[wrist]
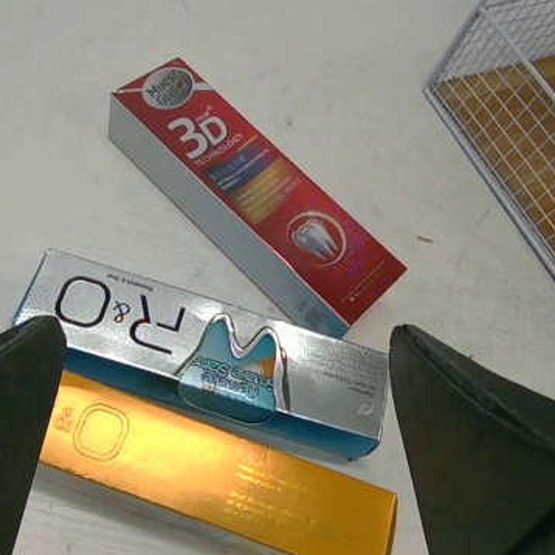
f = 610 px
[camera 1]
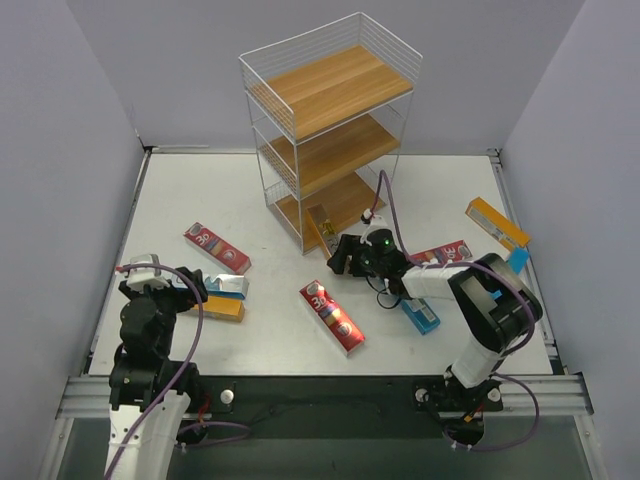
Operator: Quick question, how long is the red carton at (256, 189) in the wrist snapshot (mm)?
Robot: 191
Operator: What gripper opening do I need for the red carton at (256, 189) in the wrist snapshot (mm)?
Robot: 66
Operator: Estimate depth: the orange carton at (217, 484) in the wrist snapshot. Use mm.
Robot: 261
